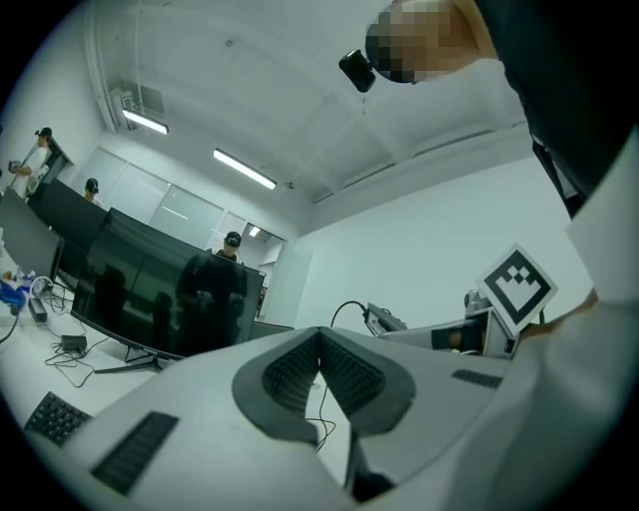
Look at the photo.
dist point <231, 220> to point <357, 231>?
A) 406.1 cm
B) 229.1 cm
B) 229.1 cm
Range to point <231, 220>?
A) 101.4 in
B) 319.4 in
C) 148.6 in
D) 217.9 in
A) 101.4 in
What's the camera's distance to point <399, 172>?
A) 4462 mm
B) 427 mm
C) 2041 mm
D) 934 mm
C) 2041 mm
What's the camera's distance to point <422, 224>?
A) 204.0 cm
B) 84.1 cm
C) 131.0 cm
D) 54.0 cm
C) 131.0 cm
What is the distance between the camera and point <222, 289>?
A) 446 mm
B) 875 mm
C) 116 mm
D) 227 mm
A) 446 mm
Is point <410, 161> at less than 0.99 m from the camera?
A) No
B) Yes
A) No
